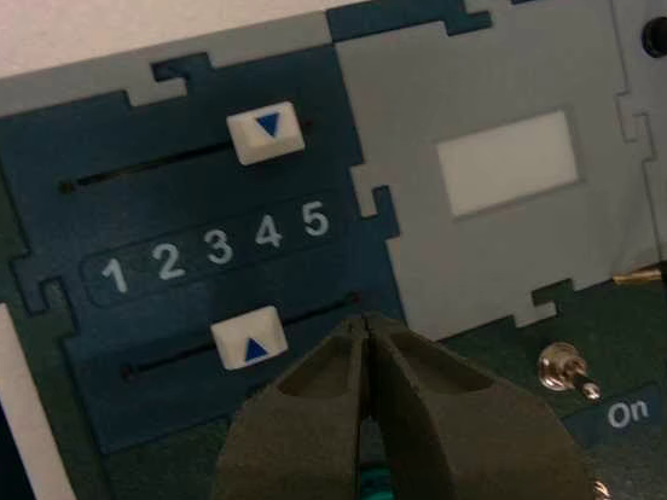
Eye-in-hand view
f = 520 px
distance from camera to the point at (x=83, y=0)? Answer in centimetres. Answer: about 21.5 centimetres
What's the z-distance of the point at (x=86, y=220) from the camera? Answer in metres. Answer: about 0.143 metres
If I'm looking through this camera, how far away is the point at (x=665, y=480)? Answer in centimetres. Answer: about 19.4 centimetres
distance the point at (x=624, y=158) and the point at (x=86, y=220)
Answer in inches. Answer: about 6.8 inches
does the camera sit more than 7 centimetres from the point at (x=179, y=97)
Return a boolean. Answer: true
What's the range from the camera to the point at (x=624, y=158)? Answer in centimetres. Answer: about 17.9 centimetres
